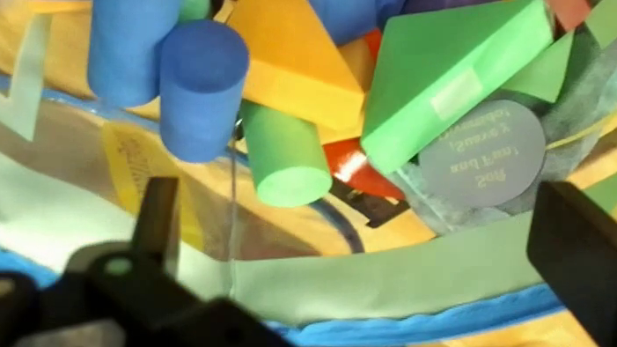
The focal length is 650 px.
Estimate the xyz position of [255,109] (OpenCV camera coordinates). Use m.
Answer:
(-0.027, -0.032, 0.322)

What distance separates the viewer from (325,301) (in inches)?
11.75

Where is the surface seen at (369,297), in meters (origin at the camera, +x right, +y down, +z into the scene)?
(0.027, 0.055, 0.300)

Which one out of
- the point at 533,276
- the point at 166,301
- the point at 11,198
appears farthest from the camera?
the point at 533,276

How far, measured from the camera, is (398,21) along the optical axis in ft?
1.102

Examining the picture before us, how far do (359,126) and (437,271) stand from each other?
0.251ft

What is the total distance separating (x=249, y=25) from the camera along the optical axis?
0.300m

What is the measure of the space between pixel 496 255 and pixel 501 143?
0.195ft

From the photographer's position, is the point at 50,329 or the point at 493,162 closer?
the point at 50,329

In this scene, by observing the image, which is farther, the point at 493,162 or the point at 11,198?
the point at 493,162

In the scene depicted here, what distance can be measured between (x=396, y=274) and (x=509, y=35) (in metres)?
0.124

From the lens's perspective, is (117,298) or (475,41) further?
(475,41)

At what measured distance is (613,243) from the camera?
0.135 meters

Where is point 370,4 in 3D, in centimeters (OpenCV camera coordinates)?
(3.2, -8.8, 33.7)

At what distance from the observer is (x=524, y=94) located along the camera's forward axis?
13.01 inches

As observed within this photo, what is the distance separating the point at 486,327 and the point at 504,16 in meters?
0.142

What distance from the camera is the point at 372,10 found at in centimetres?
34.2

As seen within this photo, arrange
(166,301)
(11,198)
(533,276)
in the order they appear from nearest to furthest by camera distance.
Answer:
(166,301) → (11,198) → (533,276)

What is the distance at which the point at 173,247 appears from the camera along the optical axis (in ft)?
0.437

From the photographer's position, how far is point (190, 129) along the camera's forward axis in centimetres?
29.2

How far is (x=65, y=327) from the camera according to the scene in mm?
106

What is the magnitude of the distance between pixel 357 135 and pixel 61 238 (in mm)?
152

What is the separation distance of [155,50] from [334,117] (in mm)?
90
